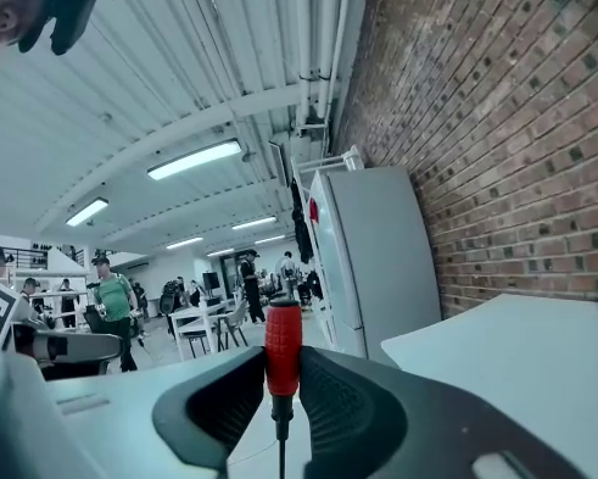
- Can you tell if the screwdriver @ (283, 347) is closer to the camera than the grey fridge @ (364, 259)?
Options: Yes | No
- Yes
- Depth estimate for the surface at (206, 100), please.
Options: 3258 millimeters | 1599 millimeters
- 1599 millimeters
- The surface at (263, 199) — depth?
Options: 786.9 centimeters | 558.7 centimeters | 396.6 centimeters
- 396.6 centimeters
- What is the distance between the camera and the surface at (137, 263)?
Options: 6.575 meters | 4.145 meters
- 4.145 meters
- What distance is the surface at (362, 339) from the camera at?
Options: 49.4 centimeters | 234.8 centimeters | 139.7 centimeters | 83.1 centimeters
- 83.1 centimeters
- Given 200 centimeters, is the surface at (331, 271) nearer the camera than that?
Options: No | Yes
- Yes
